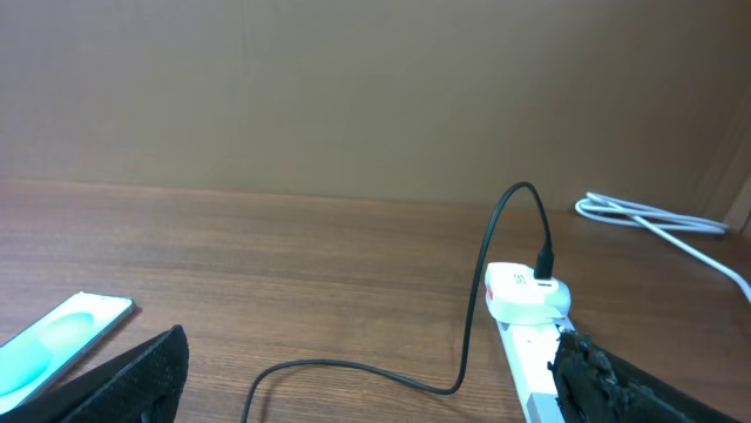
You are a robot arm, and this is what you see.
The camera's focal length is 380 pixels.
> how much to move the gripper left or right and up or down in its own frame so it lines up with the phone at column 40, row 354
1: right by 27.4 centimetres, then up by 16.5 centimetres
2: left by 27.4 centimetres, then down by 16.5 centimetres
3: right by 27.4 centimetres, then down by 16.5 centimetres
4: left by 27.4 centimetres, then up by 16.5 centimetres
2
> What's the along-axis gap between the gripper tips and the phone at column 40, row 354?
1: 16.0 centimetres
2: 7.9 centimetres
1
